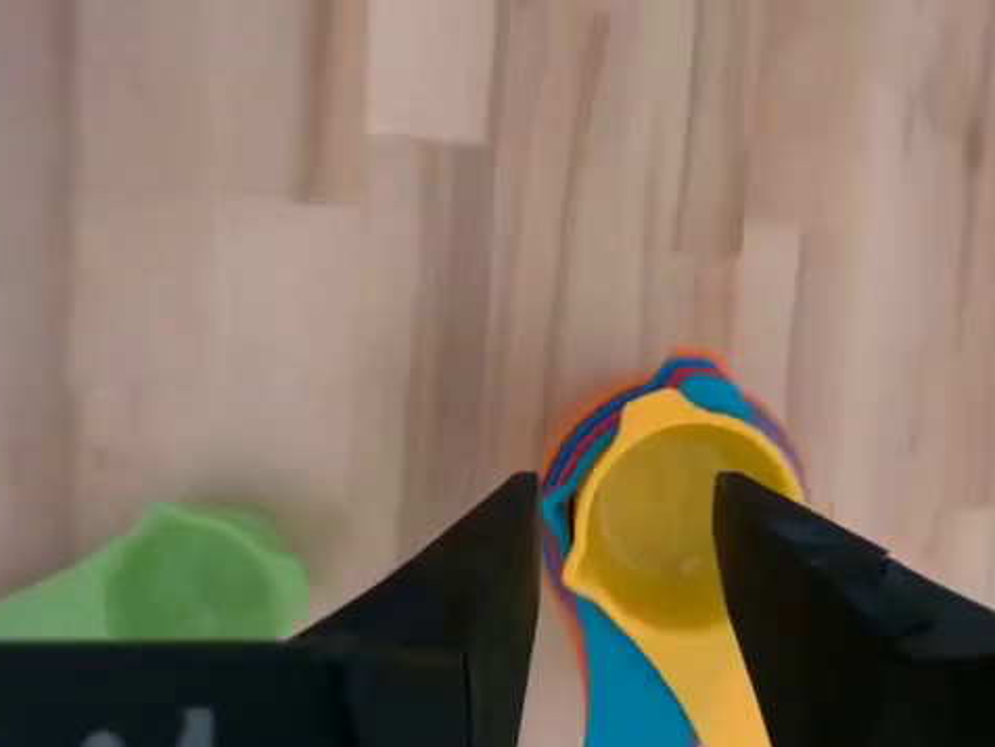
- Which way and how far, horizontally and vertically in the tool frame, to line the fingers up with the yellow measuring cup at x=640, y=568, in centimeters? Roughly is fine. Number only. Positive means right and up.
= 1, -6
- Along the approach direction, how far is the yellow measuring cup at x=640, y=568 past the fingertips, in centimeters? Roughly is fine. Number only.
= 7
